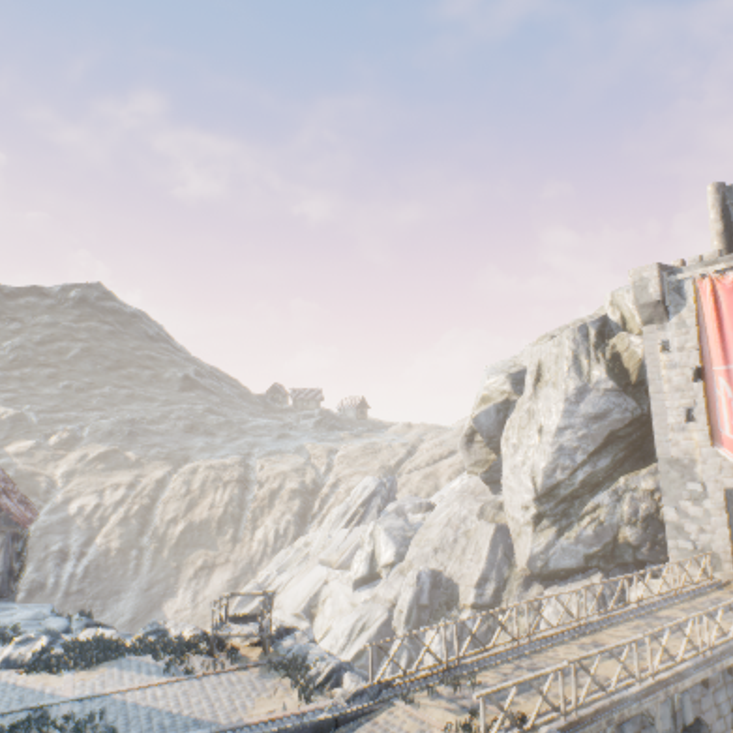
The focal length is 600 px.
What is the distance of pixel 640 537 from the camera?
30868mm

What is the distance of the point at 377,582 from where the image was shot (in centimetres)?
4377

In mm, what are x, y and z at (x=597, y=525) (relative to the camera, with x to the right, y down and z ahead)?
(12400, 8363, 32125)

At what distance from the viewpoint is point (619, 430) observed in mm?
31927

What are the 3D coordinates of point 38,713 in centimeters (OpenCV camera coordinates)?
(-830, 877, 1673)

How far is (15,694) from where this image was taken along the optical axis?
1804cm

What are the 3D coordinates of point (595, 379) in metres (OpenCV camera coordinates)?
(12.82, 0.64, 32.81)

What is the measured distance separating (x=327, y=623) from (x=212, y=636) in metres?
25.7

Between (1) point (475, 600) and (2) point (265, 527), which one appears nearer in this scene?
(1) point (475, 600)

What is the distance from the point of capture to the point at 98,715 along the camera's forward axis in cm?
1641

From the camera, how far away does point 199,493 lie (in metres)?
68.1

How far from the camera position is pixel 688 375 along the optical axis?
90.8ft

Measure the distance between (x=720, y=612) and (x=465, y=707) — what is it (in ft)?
29.4

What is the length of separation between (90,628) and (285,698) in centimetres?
966

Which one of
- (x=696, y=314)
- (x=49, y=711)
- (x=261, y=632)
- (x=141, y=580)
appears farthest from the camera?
(x=141, y=580)

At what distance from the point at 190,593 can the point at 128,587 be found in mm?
5307

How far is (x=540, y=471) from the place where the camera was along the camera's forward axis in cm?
3394

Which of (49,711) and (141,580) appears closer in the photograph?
(49,711)

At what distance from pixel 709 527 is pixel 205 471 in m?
57.5

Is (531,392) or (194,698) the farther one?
(531,392)

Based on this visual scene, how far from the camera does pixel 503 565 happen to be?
37087mm

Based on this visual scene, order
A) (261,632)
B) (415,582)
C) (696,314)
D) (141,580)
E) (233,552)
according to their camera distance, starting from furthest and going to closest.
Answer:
(233,552)
(141,580)
(415,582)
(696,314)
(261,632)

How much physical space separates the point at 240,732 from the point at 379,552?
30.5 metres
